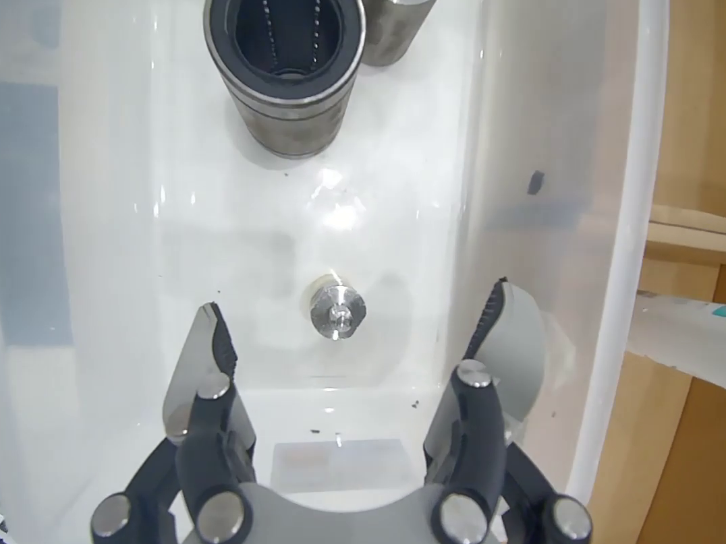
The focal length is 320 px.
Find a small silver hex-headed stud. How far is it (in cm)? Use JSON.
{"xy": [337, 311], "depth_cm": 14.0}
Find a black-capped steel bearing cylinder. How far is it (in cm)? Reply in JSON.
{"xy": [284, 56], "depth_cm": 14.4}
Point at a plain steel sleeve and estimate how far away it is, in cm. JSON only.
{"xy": [397, 9], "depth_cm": 12.0}
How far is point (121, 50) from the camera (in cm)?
14.5
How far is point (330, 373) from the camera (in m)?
0.194
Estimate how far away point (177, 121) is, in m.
0.157
